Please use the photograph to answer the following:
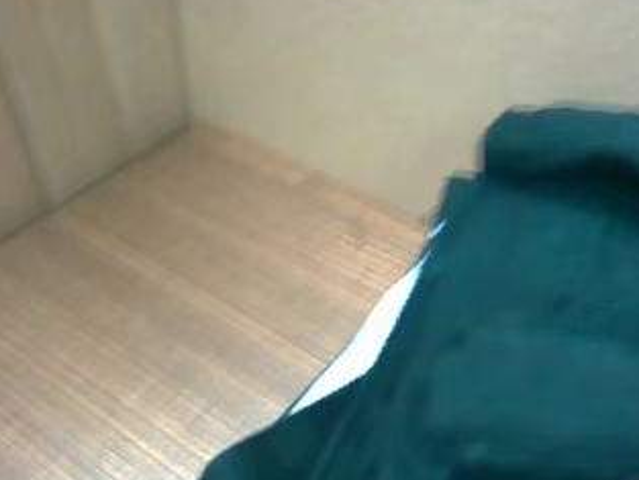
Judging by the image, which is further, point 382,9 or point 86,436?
point 382,9

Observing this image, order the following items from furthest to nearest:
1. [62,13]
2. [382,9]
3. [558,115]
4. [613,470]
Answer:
[62,13], [382,9], [558,115], [613,470]

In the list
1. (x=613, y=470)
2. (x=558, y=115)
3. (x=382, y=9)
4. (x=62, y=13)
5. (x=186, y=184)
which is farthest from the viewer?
(x=186, y=184)

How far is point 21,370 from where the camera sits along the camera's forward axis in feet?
0.943

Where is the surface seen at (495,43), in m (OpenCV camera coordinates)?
(0.067, -0.075, 0.262)

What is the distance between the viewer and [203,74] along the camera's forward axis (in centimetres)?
40.1

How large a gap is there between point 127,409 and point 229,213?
0.133m

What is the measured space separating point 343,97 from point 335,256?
0.080m

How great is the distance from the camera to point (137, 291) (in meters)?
0.326

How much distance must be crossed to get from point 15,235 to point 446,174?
22.9 cm

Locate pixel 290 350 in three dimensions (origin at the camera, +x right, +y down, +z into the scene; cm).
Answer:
(-1.3, 5.0, 30.0)

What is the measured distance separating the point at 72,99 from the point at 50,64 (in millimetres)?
23

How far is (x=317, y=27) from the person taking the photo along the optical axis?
0.322m

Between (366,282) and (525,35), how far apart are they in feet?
0.446

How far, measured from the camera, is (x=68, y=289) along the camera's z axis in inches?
12.81

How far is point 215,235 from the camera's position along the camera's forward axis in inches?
14.06

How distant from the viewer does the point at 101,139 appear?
0.381 metres

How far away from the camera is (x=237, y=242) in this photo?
35.5cm

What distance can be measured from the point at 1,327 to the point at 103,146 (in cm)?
12.7

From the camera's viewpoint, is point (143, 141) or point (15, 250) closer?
point (15, 250)

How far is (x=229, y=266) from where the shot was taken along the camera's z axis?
1.118ft

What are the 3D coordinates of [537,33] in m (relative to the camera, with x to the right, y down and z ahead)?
(0.079, -0.075, 0.249)

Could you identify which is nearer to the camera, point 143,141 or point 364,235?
point 364,235
